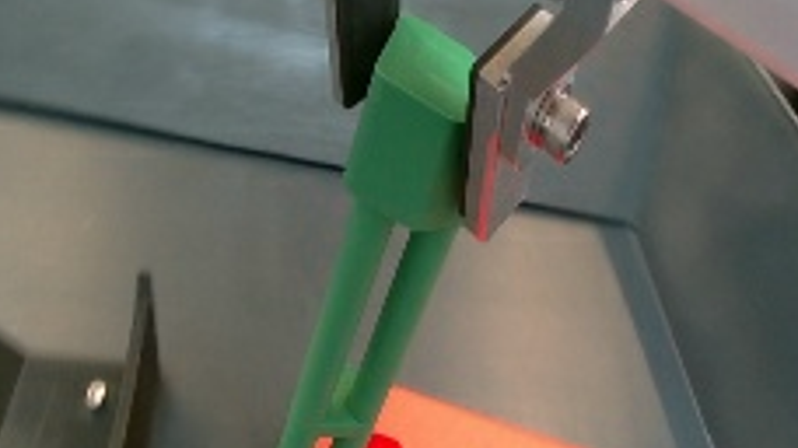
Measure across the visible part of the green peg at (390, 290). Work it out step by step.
Actual span ≈ 2.9 cm
Endpoints: (334, 276), (425, 299)
Span in the image = sqrt((425 - 334)^2 + (299 - 276)^2) = 94 px
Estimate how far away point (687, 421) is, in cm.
43.3
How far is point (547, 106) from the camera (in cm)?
10.8
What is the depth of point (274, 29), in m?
0.466
